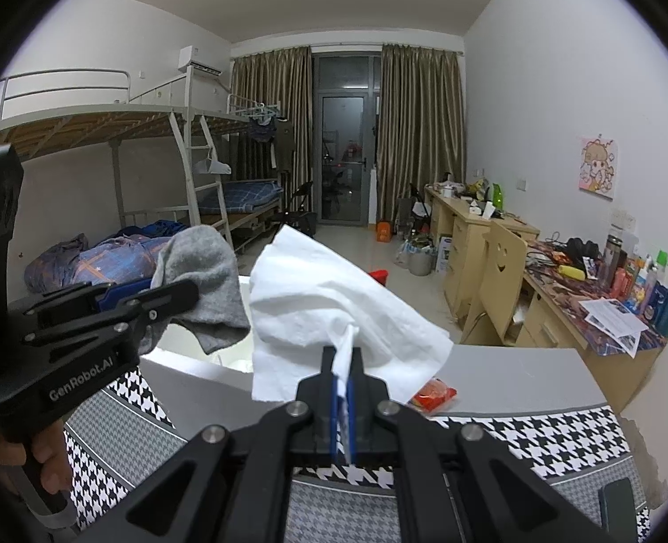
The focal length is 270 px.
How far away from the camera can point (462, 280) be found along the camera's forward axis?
1.695m

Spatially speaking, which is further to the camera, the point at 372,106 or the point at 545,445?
the point at 372,106

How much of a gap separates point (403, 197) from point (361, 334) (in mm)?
3573

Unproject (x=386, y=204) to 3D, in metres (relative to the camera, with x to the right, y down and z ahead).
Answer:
(0.713, -0.930, 3.616)

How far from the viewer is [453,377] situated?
15.34 inches

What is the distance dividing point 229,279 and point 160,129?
2676mm

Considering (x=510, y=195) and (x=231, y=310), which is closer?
(x=231, y=310)

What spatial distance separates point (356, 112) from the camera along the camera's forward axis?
3.384 m

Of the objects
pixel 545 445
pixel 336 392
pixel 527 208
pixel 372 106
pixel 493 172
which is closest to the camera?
pixel 336 392

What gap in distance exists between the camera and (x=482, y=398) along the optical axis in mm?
341

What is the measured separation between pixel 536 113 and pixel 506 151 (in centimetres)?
64.1

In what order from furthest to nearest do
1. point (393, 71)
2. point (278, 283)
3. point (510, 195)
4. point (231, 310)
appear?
point (393, 71)
point (510, 195)
point (231, 310)
point (278, 283)

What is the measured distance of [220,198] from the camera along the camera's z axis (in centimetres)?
196.6

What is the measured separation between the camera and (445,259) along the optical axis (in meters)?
2.430

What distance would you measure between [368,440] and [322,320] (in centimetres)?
6.3

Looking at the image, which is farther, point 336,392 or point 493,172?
point 493,172

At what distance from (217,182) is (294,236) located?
6.835 ft

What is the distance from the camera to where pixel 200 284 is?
156 mm

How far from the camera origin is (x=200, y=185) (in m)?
3.121

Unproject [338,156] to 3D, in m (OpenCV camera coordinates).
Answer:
(0.056, -1.667, 3.686)

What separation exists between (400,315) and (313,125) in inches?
156.04

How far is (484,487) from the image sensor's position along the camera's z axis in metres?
0.039

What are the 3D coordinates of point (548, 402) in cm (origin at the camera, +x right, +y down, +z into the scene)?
(35.5, 21.2, 30.6)
